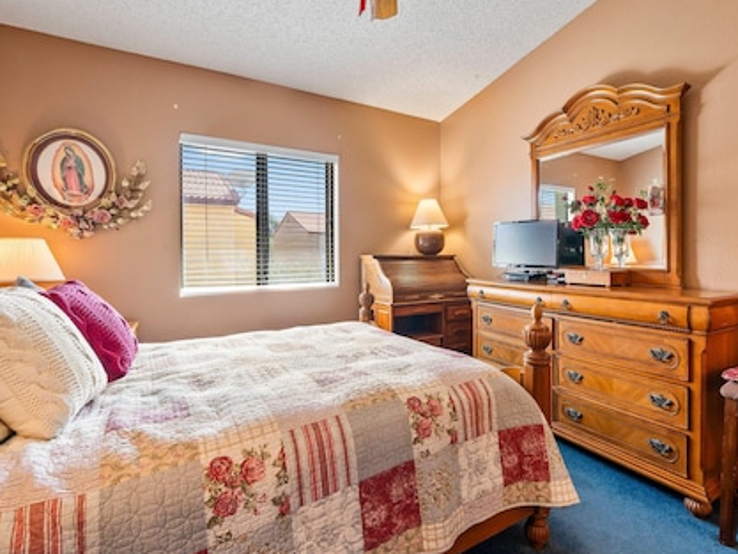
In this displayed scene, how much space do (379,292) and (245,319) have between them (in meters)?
1.02

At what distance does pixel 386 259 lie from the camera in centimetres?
360

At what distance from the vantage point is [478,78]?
3.38 m

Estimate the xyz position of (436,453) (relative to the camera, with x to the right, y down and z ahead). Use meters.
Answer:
(0.23, 0.56, 1.45)

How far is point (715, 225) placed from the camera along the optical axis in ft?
6.65

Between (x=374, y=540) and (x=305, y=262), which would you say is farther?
(x=305, y=262)

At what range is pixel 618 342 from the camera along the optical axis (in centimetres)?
207

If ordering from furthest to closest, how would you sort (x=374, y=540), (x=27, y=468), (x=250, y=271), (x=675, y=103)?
(x=250, y=271) > (x=675, y=103) > (x=374, y=540) > (x=27, y=468)

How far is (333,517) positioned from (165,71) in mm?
3044

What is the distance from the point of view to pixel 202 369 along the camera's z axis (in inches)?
72.4

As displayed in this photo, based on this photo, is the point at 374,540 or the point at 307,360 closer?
the point at 374,540

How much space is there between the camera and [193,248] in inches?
132

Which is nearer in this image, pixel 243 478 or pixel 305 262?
pixel 243 478

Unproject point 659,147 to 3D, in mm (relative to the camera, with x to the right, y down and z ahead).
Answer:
(1654, -733, 2208)

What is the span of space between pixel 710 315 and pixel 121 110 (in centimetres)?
355

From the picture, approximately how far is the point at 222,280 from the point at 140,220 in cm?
67

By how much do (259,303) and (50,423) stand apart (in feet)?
7.50

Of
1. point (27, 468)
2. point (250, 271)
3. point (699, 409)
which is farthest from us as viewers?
point (250, 271)

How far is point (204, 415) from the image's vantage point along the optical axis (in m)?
1.36

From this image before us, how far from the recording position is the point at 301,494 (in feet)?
4.08

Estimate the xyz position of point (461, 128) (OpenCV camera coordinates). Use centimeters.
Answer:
(86, -137, 384)

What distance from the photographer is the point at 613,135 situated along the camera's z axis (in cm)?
243

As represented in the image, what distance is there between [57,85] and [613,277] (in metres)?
3.45
